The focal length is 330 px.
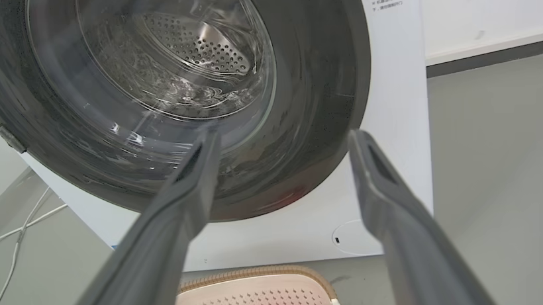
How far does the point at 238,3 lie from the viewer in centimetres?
34.3

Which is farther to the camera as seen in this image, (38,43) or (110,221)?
(110,221)

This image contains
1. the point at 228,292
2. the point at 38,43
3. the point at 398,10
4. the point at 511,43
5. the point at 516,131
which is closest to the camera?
the point at 398,10

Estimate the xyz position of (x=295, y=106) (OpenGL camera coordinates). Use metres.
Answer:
(0.027, 0.054, -0.374)

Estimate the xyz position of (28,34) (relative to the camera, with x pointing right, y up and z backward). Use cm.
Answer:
(-29.2, 14.2, -38.2)

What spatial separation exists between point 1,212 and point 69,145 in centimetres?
98.2

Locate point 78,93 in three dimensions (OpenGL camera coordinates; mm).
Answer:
(-264, 82, -448)

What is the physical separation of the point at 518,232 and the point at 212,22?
614 millimetres

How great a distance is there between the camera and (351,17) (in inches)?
10.82

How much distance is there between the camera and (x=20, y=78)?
1.345ft

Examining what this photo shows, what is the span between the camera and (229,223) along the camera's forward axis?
59.1 centimetres

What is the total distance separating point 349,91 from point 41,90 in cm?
39.2

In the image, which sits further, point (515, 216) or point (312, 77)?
point (515, 216)

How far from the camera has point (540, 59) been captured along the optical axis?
34.46 inches

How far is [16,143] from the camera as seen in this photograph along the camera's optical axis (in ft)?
1.491

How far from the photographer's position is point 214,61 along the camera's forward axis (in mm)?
433

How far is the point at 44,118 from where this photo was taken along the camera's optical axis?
1.455ft

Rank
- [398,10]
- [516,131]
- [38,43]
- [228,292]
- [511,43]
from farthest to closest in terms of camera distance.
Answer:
[511,43] > [516,131] > [228,292] > [38,43] > [398,10]

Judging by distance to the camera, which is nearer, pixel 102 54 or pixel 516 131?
pixel 102 54

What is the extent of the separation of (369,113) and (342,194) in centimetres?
15.9

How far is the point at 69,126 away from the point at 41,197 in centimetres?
99.7

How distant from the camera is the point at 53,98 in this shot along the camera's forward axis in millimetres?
436

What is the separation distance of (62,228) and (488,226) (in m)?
1.148
